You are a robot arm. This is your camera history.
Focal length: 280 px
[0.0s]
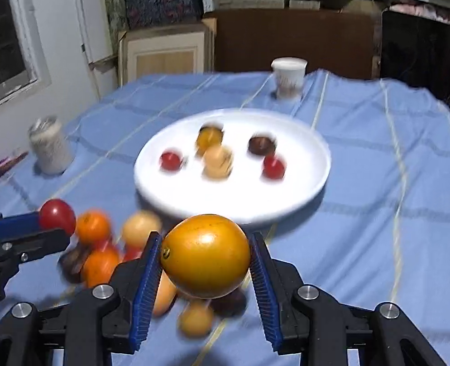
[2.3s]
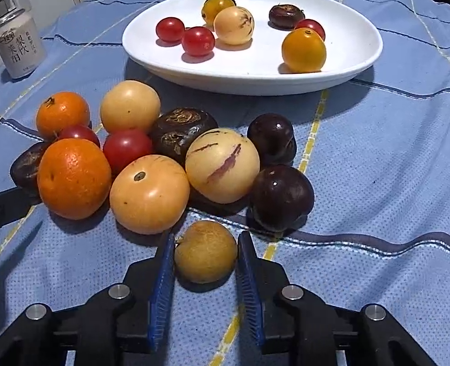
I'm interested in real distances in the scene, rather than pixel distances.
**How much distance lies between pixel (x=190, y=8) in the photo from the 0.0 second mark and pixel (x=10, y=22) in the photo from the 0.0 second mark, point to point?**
102.9 cm

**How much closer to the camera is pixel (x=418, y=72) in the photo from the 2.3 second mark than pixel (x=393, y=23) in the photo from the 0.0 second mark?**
70.1 cm

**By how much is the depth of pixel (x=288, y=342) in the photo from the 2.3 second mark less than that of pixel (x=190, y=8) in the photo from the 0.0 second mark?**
131.9 cm

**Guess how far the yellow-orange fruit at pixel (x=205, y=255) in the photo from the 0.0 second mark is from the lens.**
10.4 cm

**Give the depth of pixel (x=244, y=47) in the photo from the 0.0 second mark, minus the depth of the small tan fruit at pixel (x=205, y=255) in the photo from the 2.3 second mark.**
121.8 cm

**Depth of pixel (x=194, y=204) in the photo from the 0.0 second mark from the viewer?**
33.2 cm

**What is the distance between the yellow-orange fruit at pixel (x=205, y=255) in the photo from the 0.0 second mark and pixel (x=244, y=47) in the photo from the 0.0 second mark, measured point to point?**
143.4 cm

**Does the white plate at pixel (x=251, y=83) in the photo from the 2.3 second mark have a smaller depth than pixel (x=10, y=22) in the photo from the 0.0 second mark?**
Yes

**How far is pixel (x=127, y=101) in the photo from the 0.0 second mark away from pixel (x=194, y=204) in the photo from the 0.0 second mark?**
43.2 cm

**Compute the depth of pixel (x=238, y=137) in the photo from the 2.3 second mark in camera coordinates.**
14.1 cm

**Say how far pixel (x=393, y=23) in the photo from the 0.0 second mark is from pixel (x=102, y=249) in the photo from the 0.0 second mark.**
135.6 cm

